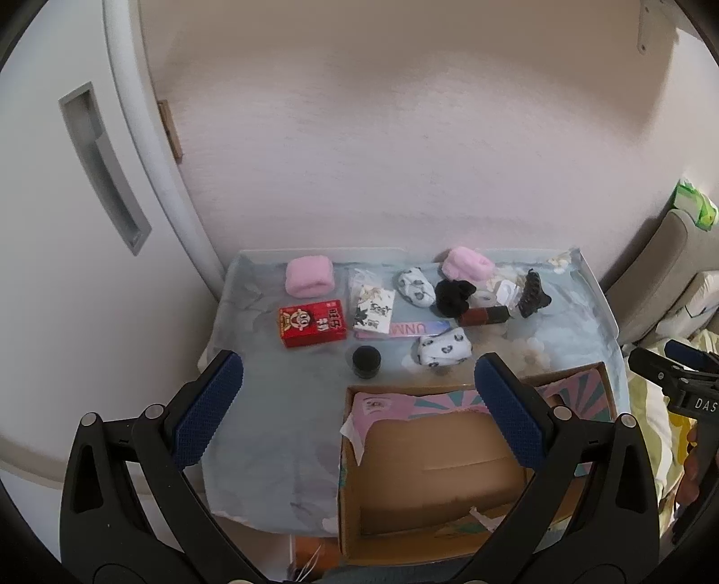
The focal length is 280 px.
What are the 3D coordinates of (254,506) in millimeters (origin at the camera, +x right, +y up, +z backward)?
(-123, -254, -240)

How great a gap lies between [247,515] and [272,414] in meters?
0.14

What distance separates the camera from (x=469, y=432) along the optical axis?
302mm

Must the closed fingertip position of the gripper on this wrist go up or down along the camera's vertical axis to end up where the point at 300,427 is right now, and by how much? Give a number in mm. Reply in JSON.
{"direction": "down", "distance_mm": 130}

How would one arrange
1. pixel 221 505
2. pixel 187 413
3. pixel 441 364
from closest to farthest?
pixel 187 413
pixel 221 505
pixel 441 364

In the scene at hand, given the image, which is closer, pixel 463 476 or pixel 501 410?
pixel 501 410

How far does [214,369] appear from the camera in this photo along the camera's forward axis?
0.09 metres

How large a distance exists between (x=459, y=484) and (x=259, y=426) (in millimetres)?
259

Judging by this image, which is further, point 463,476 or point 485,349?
point 485,349

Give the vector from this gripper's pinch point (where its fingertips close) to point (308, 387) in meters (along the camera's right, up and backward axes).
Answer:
(-0.063, -0.086, -0.212)

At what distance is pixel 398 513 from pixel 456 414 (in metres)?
0.15

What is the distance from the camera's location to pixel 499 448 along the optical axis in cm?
28.3

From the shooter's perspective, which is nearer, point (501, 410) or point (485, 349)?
point (501, 410)

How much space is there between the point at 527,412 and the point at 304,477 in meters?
0.29

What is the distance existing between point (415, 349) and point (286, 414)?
7.73 inches

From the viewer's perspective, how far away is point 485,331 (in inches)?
15.79

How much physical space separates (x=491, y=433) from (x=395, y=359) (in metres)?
0.17

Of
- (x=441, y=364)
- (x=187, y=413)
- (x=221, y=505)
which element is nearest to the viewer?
(x=187, y=413)

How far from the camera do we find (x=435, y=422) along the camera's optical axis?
316 mm

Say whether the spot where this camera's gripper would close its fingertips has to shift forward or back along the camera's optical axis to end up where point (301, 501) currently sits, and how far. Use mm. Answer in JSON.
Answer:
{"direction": "forward", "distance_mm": 120}

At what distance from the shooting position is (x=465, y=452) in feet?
0.94

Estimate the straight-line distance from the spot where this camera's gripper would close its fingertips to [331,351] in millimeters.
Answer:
251

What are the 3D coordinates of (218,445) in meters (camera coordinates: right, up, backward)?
(-0.179, -0.194, -0.283)

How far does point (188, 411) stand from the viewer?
0.07m

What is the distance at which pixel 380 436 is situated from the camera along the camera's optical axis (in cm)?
30.7

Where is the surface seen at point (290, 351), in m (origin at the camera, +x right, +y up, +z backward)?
(-0.093, -0.079, -0.374)

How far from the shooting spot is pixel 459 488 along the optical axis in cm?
25.7
